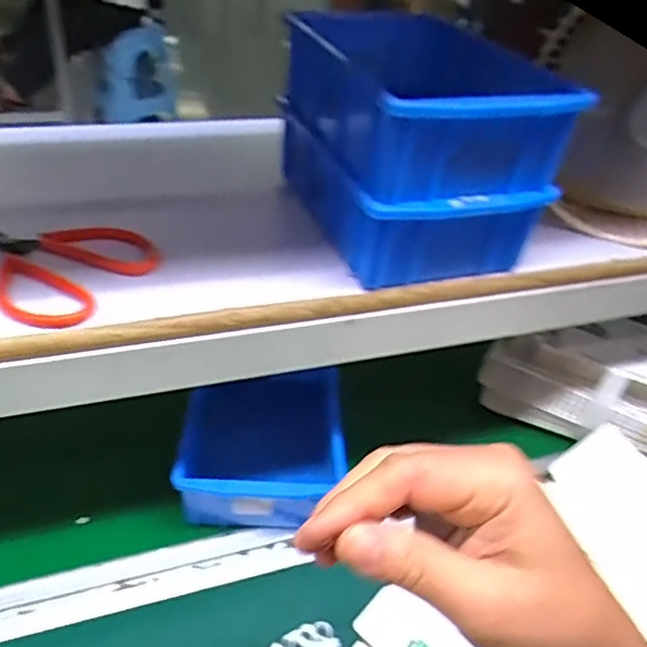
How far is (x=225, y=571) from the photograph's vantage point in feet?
1.570

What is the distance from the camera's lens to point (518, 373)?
61.6cm

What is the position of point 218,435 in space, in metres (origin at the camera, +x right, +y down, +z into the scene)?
(-0.091, 0.097, 0.528)

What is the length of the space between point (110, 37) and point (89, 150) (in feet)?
7.616

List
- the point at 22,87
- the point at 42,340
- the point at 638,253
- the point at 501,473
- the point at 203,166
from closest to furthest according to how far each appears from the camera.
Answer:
the point at 501,473, the point at 42,340, the point at 638,253, the point at 203,166, the point at 22,87

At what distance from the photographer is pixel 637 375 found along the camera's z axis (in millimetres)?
580

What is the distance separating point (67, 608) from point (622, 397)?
516mm

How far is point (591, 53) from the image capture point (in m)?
0.467

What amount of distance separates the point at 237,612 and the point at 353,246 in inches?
11.05

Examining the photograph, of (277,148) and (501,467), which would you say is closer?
(501,467)

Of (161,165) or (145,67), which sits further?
(145,67)

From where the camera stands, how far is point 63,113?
2407 mm

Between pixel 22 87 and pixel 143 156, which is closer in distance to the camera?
pixel 143 156

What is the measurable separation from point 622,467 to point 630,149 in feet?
0.941

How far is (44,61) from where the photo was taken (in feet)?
7.937

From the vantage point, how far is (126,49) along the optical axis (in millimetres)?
2570

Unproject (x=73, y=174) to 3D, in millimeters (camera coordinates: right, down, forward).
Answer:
(-221, -132, 541)

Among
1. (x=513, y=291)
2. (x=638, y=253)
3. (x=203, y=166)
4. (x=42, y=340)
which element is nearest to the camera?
(x=42, y=340)

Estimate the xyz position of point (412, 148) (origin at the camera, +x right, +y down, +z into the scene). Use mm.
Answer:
(48, -94, 332)

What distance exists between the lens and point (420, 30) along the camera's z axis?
470 millimetres

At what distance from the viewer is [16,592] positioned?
45.6 cm

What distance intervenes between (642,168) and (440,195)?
222mm

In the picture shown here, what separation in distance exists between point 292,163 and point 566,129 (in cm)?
20.9
